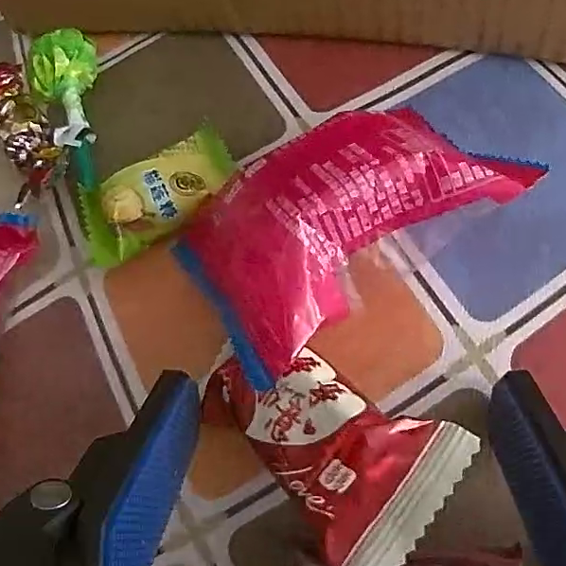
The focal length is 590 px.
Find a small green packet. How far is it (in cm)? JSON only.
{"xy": [144, 201], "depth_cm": 13.9}
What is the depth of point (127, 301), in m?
0.141
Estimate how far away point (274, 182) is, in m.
0.121
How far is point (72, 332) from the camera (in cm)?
13.8
